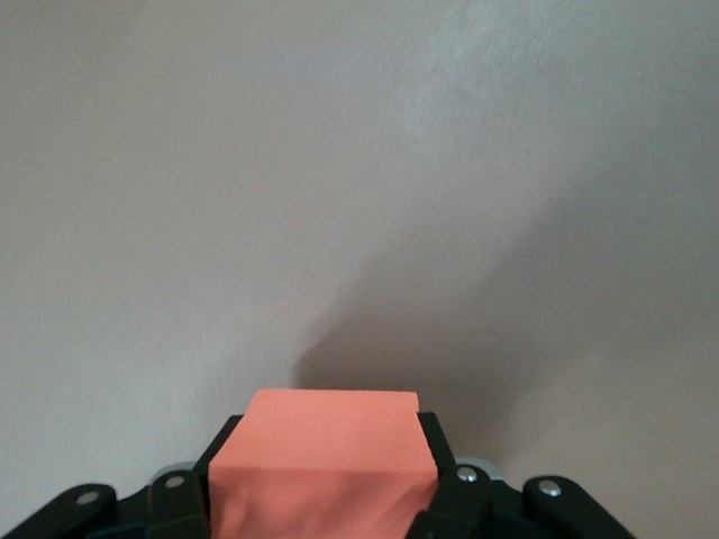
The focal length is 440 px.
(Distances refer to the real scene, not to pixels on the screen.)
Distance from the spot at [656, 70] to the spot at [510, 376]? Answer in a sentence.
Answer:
That's roughly 13.3 cm.
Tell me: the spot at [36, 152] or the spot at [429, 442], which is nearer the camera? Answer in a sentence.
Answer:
The spot at [429, 442] is closer.
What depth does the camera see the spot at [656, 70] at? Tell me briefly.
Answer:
Roughly 16.6 cm.
